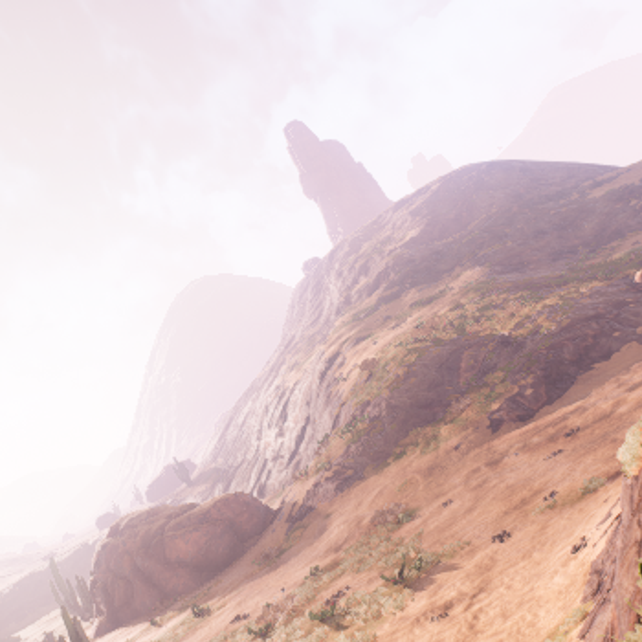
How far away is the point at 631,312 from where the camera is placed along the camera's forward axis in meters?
33.7

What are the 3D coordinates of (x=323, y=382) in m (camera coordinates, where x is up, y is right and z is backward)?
(-5.01, -0.12, -48.08)

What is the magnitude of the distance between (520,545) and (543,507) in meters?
2.16

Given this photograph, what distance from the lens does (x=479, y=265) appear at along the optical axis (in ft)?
186

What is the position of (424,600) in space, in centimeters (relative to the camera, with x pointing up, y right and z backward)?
(-652, 227, -1433)

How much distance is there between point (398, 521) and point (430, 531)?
9.48ft

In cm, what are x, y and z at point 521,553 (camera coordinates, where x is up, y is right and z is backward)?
(-530, 441, -1439)

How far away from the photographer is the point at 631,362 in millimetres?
29501

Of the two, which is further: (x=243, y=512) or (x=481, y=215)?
(x=481, y=215)

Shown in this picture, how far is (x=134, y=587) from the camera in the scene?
30511mm

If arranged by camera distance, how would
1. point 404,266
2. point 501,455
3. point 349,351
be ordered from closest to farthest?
1. point 501,455
2. point 349,351
3. point 404,266

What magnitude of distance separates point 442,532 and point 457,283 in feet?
122

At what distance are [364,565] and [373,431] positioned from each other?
13976 mm

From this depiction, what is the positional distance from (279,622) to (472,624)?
7734 mm

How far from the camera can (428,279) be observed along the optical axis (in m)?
59.9

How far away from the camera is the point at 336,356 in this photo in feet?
164

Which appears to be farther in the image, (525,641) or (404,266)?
(404,266)

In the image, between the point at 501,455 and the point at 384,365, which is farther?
the point at 384,365

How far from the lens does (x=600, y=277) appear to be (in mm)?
41492

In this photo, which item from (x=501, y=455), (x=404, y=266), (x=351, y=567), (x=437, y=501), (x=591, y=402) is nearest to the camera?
(x=351, y=567)

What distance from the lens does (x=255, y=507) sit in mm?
32880

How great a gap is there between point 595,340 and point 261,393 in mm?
46632

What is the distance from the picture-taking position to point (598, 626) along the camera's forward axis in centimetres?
849
